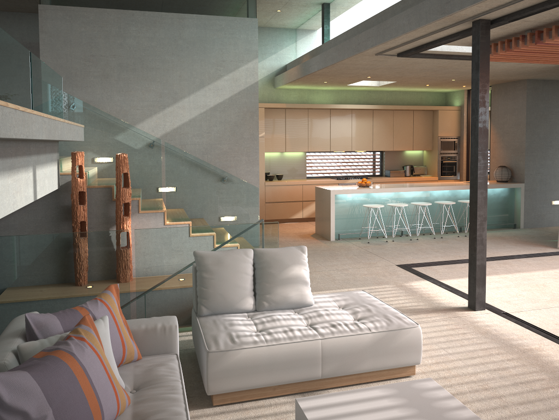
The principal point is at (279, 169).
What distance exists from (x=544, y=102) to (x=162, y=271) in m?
8.52

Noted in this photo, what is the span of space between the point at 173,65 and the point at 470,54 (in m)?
4.44

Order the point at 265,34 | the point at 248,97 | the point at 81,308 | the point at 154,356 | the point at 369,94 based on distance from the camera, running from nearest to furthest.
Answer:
the point at 81,308 → the point at 154,356 → the point at 248,97 → the point at 265,34 → the point at 369,94

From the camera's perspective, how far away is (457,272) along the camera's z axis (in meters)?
6.52

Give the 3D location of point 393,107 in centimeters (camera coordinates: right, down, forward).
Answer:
(259, -141, 1098)

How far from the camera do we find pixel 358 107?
35.3ft

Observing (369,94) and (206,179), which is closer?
(206,179)

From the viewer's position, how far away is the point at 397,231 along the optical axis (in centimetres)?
887

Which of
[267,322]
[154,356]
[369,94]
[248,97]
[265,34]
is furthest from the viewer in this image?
[369,94]

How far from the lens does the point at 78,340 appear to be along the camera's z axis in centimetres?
226

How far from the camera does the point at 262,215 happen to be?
10274mm

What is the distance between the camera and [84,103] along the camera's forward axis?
20.0ft

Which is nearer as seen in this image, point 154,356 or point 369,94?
point 154,356

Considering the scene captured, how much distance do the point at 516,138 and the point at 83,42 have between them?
8.24 m

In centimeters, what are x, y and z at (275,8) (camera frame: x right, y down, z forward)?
(-8, -308, 923)

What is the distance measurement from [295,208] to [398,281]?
182 inches

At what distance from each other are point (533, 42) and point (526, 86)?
4772 millimetres

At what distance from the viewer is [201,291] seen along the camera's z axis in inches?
148

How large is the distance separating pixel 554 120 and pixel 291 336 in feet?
28.3

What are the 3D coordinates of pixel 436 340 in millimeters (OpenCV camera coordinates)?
(1381, 1497, 4230)

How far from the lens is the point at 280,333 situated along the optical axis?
337cm

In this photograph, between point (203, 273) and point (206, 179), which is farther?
point (206, 179)

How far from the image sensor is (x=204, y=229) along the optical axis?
4.45 meters
